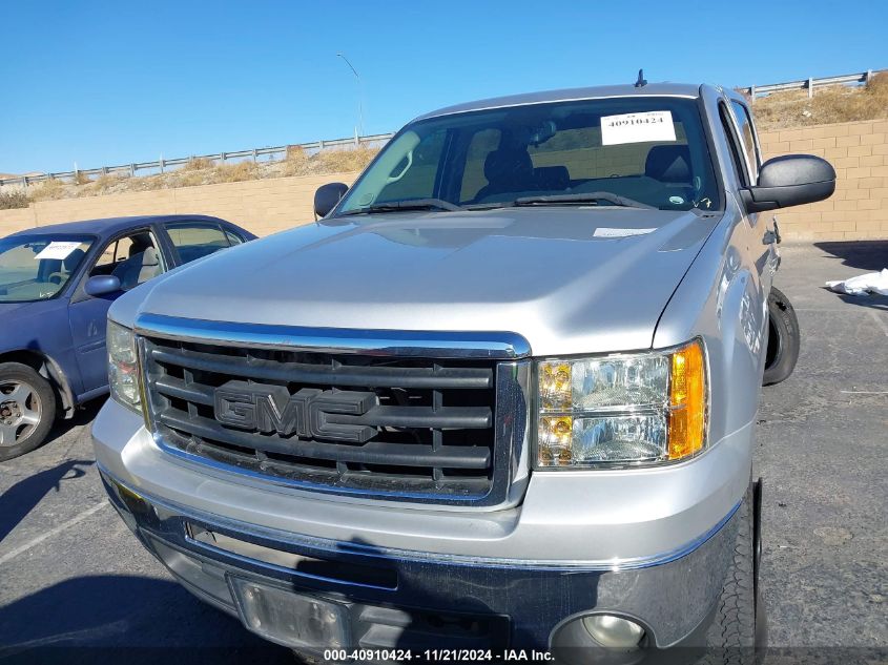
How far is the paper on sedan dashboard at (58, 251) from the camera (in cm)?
552.0
